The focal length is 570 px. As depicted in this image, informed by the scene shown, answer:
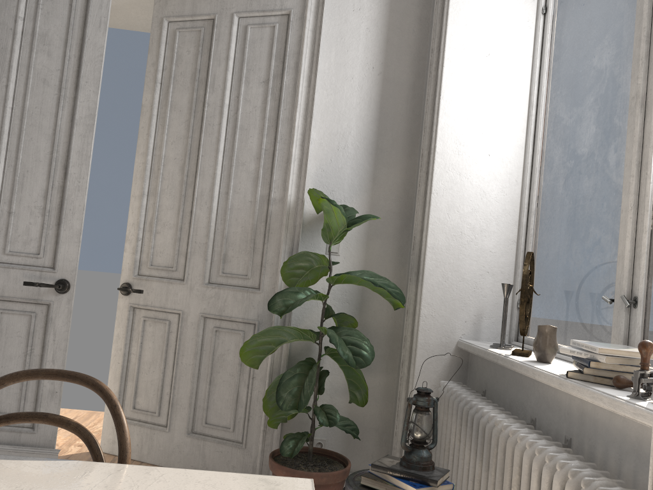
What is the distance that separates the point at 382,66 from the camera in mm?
3201

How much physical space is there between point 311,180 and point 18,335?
1784mm

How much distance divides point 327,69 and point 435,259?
1.25 metres

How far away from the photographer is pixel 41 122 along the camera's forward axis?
10.1 ft

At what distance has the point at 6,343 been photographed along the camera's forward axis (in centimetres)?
302

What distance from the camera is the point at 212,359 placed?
322cm

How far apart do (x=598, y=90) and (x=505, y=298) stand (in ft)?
3.09

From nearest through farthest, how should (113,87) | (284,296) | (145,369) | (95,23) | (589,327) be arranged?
(589,327) → (284,296) → (95,23) → (145,369) → (113,87)

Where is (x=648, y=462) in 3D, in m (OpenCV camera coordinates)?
(0.81, 0.53, 1.41)

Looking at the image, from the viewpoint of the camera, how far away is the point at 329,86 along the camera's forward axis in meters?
3.17

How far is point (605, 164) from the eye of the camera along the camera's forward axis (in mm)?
2193

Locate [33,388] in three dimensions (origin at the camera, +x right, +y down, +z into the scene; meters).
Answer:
(-1.57, 0.74, 3.02)

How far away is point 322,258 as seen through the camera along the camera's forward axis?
2.80 m

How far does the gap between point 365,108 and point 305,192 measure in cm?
59

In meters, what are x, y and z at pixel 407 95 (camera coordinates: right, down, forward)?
(0.46, -0.88, 3.20)

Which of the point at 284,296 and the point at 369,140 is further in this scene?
the point at 369,140

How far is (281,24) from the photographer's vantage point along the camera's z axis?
3.26m

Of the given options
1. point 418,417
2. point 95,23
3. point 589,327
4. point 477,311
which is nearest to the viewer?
point 418,417

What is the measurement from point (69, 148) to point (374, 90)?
5.62ft

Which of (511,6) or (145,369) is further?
(145,369)

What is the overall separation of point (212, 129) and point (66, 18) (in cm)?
98

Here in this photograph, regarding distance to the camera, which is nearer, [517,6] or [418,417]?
[418,417]

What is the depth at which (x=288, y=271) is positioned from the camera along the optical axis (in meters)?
2.97
